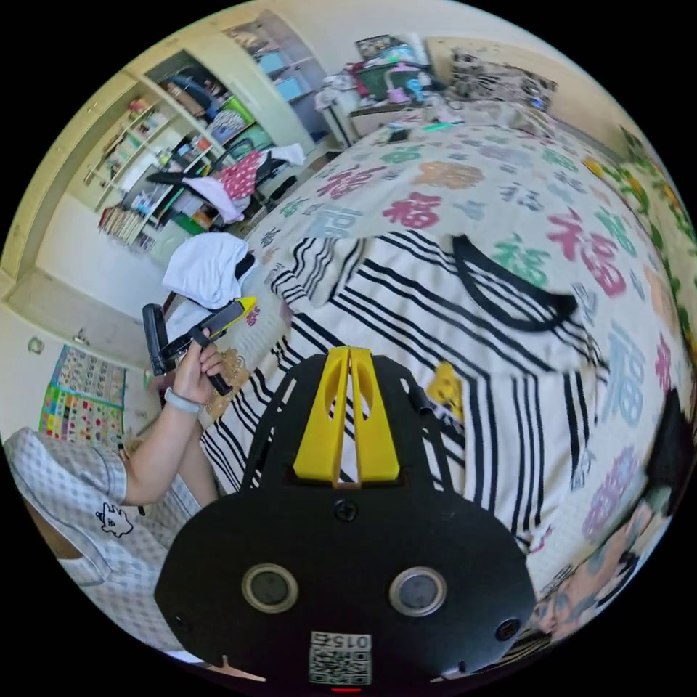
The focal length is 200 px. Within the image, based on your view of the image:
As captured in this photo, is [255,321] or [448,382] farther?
[255,321]

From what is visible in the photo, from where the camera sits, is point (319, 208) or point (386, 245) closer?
point (386, 245)

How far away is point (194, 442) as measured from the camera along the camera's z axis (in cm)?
33.6

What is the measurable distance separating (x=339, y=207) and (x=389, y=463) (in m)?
0.50

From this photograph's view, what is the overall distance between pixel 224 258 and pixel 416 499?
20.41 inches

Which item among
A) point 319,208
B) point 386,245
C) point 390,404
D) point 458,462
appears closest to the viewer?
point 390,404

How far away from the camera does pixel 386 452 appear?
64mm

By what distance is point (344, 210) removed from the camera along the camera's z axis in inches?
15.01

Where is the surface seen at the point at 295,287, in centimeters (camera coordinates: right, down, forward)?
(-10.0, -12.4, 35.6)

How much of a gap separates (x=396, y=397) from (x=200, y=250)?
21.18 inches

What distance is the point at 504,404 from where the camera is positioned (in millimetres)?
181

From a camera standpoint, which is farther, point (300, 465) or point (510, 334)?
point (510, 334)

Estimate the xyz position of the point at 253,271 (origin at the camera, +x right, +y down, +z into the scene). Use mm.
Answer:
(-231, -197, 435)

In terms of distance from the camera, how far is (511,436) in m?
0.17

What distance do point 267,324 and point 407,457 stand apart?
0.35 m

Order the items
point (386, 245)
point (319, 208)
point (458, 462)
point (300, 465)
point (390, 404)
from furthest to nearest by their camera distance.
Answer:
1. point (319, 208)
2. point (386, 245)
3. point (458, 462)
4. point (390, 404)
5. point (300, 465)

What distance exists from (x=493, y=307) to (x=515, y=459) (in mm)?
179

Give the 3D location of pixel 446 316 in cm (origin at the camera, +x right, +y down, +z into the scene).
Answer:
(12.0, -4.8, 23.5)

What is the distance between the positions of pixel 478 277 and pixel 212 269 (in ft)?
1.66

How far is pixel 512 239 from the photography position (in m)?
0.22

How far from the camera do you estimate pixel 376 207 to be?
34.8cm

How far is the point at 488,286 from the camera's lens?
22.1 centimetres

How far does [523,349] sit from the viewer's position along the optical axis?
0.608 ft
